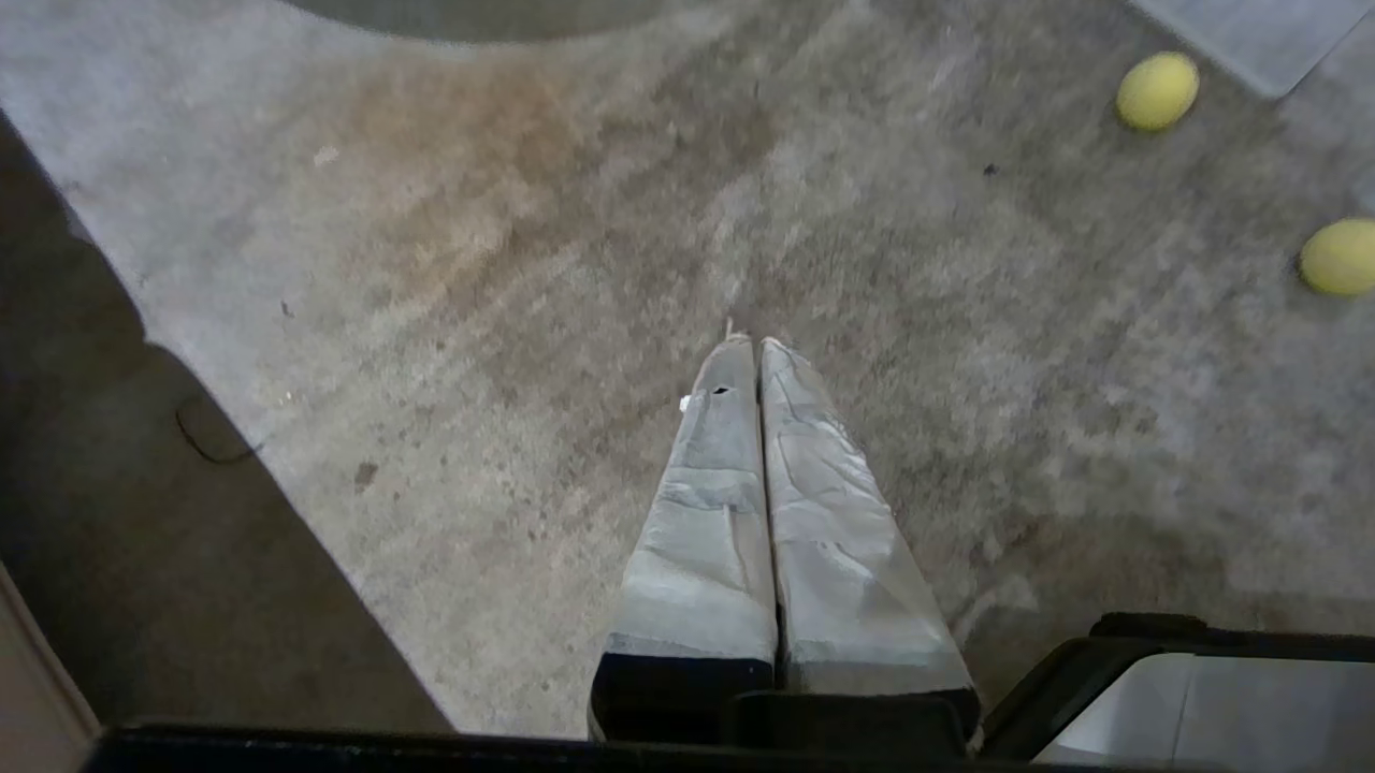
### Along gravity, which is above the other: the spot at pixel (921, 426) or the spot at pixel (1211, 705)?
The spot at pixel (1211, 705) is higher.

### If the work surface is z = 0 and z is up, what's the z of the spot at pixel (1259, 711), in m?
Its height is 0.251 meters.

